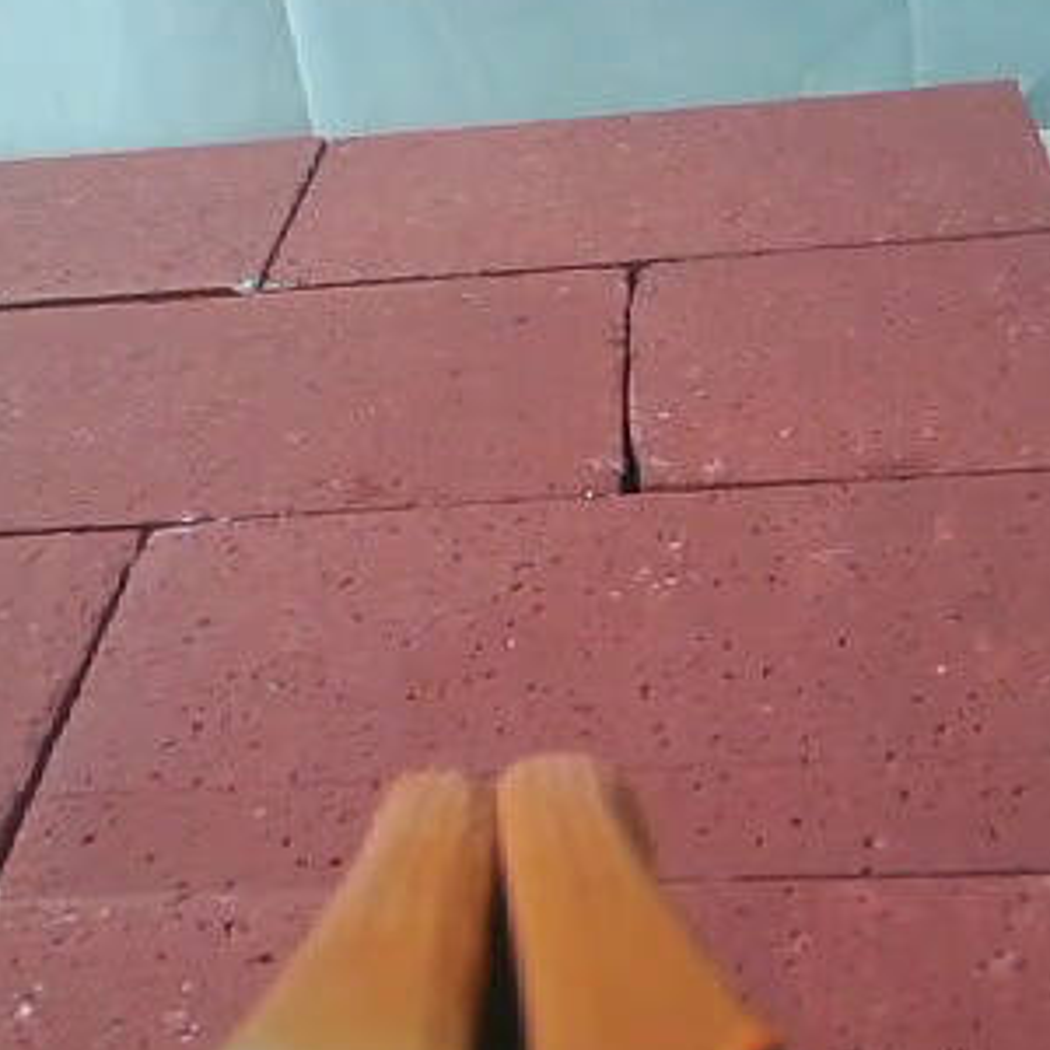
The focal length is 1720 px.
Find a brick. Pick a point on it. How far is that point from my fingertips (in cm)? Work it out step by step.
Where the fingertips would meet: pixel (506, 898), depth ≈ 12.0 cm
Brick: pixel (904, 162), depth ≈ 52.9 cm
Forward = object depth - fingertip depth = 52.9 - 12.0 = 40.9 cm
Right of the fingertips ≈ 12.0 cm
Down from the fingertips ≈ -11.7 cm
Straight-line distance = √(forward² + right² + down²) = √(40.9² + 12.0² + (-11.7)²) = 44.2 cm
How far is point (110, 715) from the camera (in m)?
0.35
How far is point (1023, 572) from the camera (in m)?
0.35
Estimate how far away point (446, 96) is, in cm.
71.1
